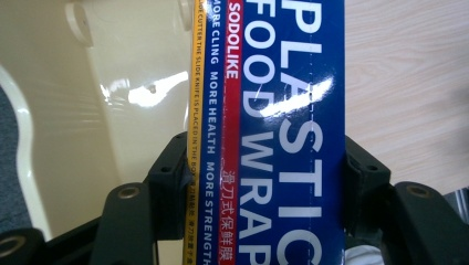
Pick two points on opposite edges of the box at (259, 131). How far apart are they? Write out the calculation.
Physical size ≈ 5.5 cm
Edges: (189, 131), (343, 132)
Apparent size = √((343 - 189)² + (132 - 131)²) = 154 px
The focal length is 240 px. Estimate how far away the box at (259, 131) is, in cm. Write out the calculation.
Distance = focal length · physical size / apparent size = 240 · 5.5 / 154 = 8.6 cm
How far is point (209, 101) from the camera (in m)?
0.083
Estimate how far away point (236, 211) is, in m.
0.080
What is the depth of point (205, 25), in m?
0.085
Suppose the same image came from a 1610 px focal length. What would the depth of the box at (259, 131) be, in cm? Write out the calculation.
Distance = focal length · physical size / apparent size = 1610 · 5.5 / 154 = 57.5 cm
